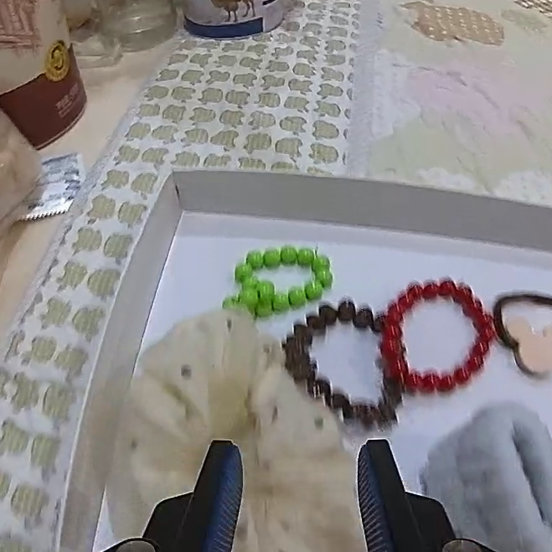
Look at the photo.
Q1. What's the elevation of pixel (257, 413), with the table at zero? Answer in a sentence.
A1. Relative to the table, the height of pixel (257, 413) is 3.2 centimetres.

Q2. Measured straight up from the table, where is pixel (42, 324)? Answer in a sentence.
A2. Measured up from the table, pixel (42, 324) is at 0.0 centimetres.

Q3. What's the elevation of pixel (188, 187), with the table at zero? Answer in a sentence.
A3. Measured up from the table, pixel (188, 187) is at 2.0 centimetres.

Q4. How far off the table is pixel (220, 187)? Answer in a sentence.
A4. Relative to the table, the height of pixel (220, 187) is 2.1 centimetres.

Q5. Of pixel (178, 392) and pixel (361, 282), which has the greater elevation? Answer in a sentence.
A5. Of pixel (178, 392) and pixel (361, 282), pixel (178, 392) is higher.

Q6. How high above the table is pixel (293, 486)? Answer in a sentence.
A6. Relative to the table, the height of pixel (293, 486) is 3.4 centimetres.

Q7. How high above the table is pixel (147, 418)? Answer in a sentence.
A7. Relative to the table, the height of pixel (147, 418) is 3.9 centimetres.

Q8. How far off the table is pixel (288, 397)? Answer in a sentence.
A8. Measured up from the table, pixel (288, 397) is at 3.3 centimetres.

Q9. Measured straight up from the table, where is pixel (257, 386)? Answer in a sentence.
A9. Relative to the table, the height of pixel (257, 386) is 3.2 centimetres.

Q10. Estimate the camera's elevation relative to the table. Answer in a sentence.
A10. The camera is 22.3 centimetres above the table.

